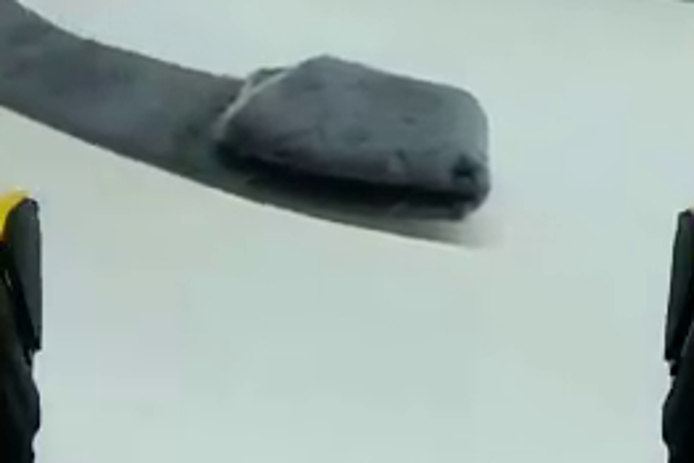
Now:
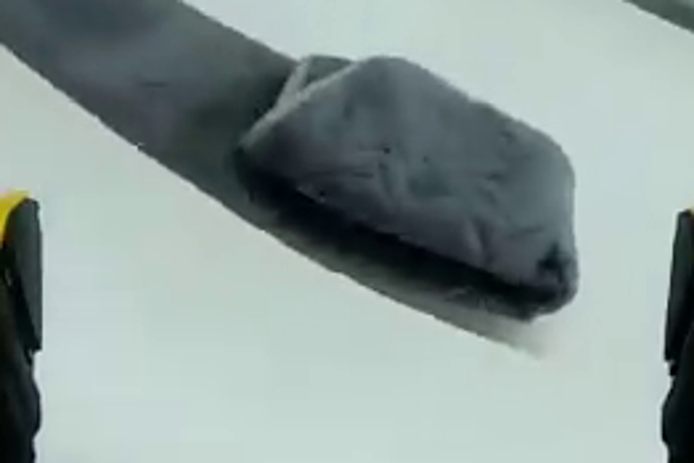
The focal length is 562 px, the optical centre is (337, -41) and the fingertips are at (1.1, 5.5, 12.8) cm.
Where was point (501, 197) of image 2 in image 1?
[416, 132]
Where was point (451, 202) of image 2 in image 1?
[376, 143]
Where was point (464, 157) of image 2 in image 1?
[383, 111]
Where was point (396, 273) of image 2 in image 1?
[345, 205]
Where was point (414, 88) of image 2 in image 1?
[336, 72]
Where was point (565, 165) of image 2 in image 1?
[472, 103]
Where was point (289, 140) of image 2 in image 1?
[246, 125]
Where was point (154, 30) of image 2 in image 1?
[138, 82]
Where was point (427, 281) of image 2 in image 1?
[372, 206]
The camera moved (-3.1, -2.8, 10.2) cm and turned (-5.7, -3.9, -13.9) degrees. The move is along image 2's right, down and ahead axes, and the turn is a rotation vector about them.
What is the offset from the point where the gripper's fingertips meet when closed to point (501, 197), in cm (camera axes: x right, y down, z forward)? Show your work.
In image 1: (416, 132)
Lens distortion: too large to triangulate
Depth ≈ 24.9 cm
Right of the camera ≈ 8.0 cm
Down from the camera ≈ 11.6 cm
From the fingertips = (right, down, depth) − fingertips = (8.0, 11.6, 24.9) − (1.1, 5.5, 12.8) = (6.9, 6.1, 12.1) cm
Is that point where the fingertips would close? no
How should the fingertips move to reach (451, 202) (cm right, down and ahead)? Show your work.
In image 1: (376, 143)
Lens distortion: too large to triangulate
Depth ≈ 24.0 cm
Right of the camera ≈ 5.3 cm
Down from the camera ≈ 11.3 cm
From the fingertips = (right, down, depth) − fingertips = (5.3, 11.3, 24.0) − (1.1, 5.5, 12.8) = (4.2, 5.8, 11.2) cm
Is that point where the fingertips would close? no
